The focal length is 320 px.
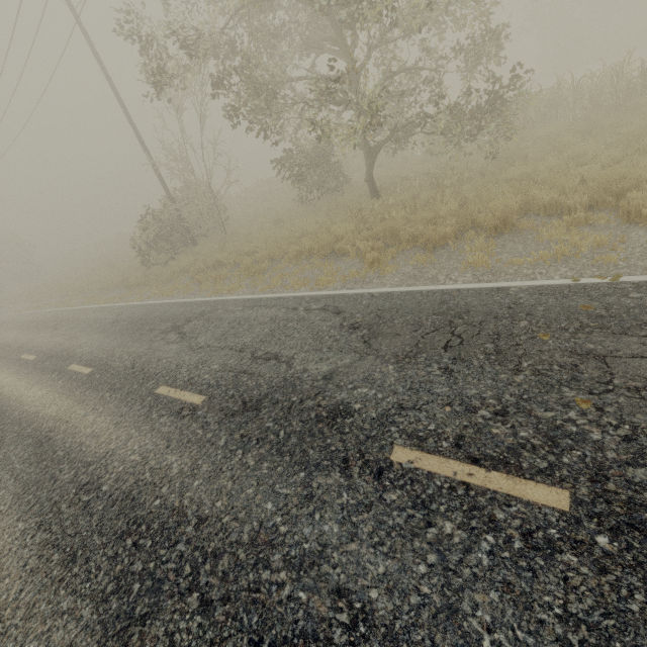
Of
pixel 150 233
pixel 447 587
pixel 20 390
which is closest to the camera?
pixel 447 587

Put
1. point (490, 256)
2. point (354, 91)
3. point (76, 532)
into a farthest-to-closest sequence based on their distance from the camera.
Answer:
point (354, 91)
point (490, 256)
point (76, 532)

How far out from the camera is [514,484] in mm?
2793

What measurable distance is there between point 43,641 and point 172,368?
436cm

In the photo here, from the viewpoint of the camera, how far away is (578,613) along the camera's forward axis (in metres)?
2.07

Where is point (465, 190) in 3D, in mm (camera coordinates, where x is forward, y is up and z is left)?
(10680, 4389, -4689)

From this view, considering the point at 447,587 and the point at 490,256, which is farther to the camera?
the point at 490,256

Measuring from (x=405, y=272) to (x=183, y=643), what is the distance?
6.84m

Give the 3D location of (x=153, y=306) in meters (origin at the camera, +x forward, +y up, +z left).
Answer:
(11.84, 0.61, 6.24)

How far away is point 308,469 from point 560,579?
2298 millimetres

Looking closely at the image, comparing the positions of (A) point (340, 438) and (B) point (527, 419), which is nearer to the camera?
(B) point (527, 419)

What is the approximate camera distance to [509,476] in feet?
9.39

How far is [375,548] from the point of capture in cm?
278

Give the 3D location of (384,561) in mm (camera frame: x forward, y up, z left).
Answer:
(2674, -1968, -506)

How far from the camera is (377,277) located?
7.75 m

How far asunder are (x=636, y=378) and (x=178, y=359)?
751 cm

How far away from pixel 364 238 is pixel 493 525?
8356 mm

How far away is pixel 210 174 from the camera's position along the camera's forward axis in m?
16.3

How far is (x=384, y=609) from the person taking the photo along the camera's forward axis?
2428mm

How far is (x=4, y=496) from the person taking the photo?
211 inches

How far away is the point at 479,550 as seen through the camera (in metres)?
2.51

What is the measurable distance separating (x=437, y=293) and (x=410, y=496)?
3836 millimetres

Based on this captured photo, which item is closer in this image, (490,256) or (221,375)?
(221,375)
